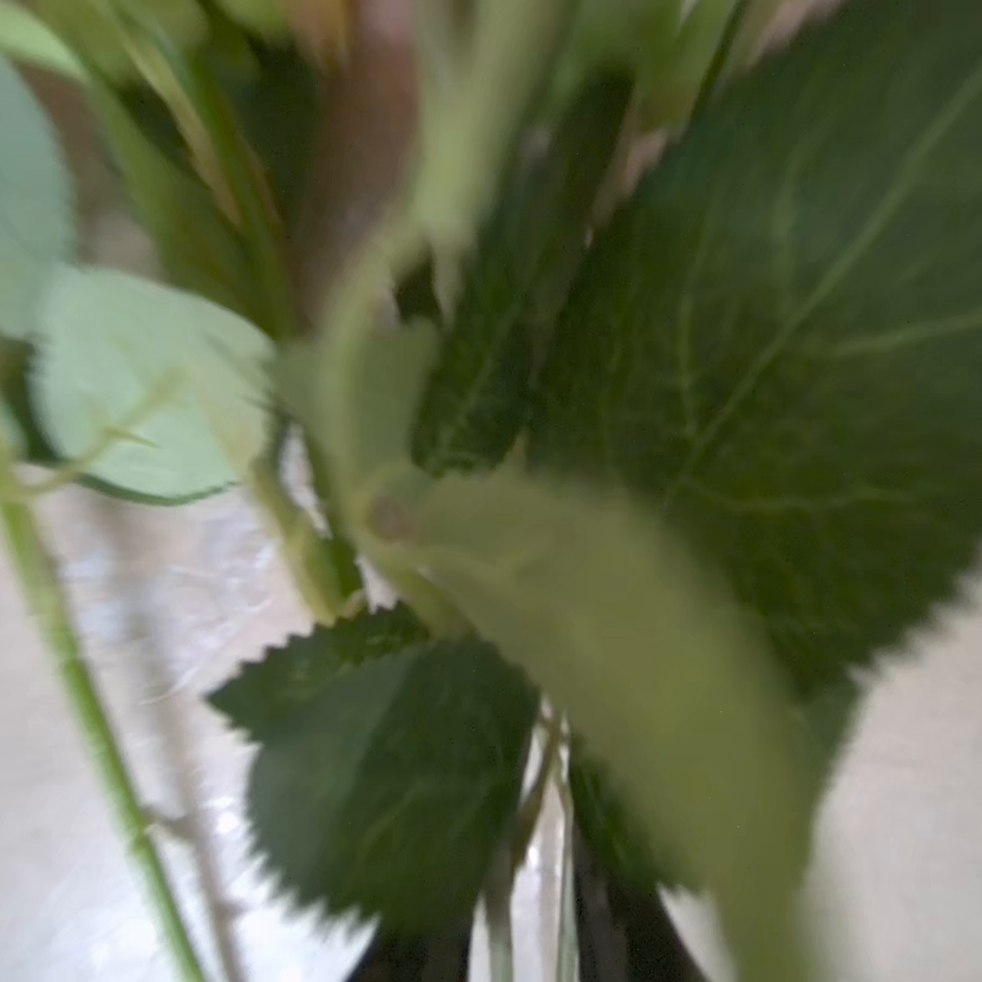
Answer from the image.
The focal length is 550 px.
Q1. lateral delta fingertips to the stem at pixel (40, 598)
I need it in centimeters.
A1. 9.8 cm to the left, more or less.

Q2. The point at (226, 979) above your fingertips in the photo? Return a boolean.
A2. False.

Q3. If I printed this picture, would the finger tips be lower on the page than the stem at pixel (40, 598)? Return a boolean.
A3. True.

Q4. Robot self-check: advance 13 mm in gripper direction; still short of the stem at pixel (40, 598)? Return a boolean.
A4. True

